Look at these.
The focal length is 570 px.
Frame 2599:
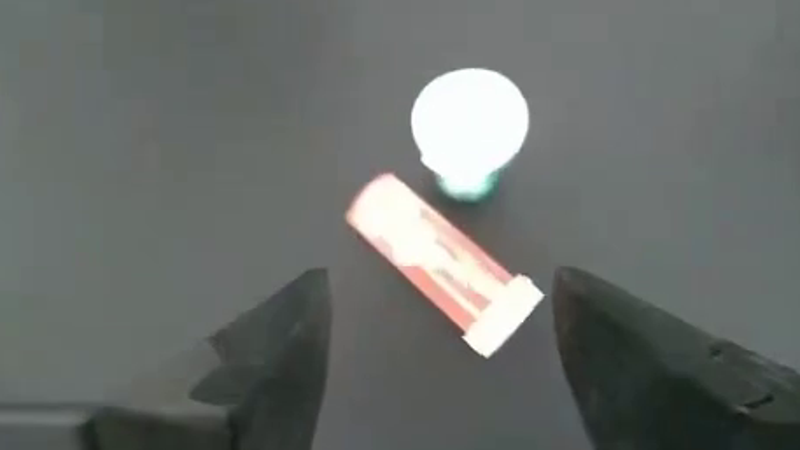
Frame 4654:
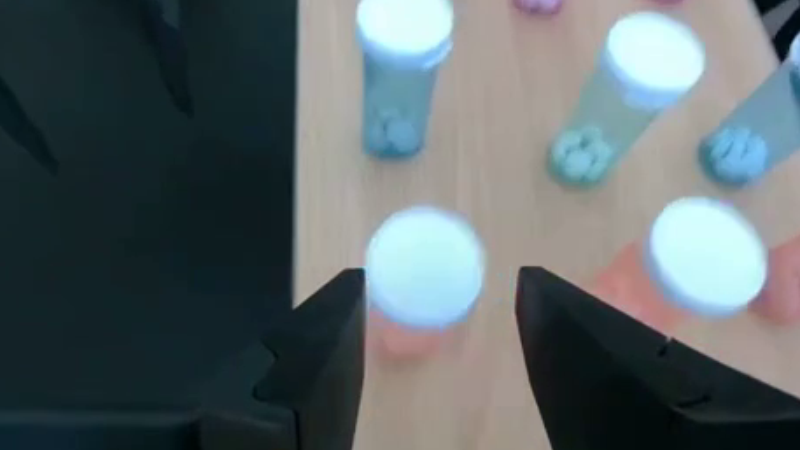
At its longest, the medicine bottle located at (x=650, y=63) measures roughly 0.064 metres.
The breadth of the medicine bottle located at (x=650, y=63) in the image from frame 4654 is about 0.022 metres.
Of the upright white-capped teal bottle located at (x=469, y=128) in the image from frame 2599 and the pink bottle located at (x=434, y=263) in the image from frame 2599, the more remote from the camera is the pink bottle.
